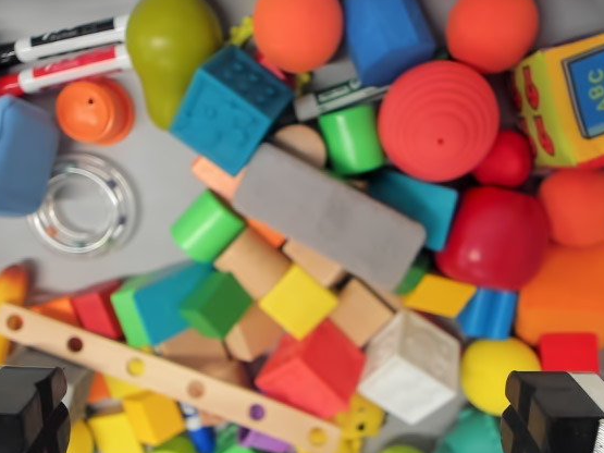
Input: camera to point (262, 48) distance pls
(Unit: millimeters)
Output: 367 mm.
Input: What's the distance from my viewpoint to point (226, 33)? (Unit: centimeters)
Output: 41.0 cm.
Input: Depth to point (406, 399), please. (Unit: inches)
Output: 16.5 in.
